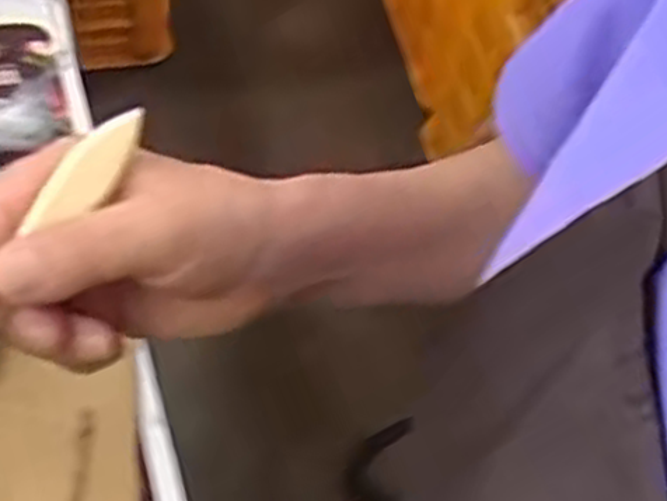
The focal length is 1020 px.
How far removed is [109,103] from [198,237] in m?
1.45

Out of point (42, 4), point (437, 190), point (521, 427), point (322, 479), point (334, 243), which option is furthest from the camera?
point (322, 479)

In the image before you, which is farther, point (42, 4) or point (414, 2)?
point (414, 2)

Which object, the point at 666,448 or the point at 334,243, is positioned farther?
the point at 334,243

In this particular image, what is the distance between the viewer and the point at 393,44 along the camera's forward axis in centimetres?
204.1

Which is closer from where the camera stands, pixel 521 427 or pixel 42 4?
pixel 521 427

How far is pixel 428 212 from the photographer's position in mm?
416

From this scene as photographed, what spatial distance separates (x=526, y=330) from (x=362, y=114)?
178.0cm

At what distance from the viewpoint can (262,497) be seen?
1233mm

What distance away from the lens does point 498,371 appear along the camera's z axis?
29.1 centimetres

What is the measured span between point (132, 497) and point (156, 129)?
131.1 cm

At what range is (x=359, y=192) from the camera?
393mm

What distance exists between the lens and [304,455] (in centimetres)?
125.3

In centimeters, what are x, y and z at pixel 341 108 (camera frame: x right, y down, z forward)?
(1.4, -27.5, 199.0)

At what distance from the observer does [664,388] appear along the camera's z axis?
241mm

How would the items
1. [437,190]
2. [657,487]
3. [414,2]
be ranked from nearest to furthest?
[657,487] < [437,190] < [414,2]

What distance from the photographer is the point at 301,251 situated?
0.36 metres

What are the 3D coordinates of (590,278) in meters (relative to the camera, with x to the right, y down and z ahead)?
(0.066, 0.007, 0.273)

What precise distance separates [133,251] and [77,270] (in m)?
0.02

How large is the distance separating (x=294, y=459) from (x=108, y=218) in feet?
3.20

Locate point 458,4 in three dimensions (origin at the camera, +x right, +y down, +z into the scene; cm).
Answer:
(18.4, -36.3, 153.5)

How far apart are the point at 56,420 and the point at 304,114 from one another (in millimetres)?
1509

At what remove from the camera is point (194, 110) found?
1.78 metres
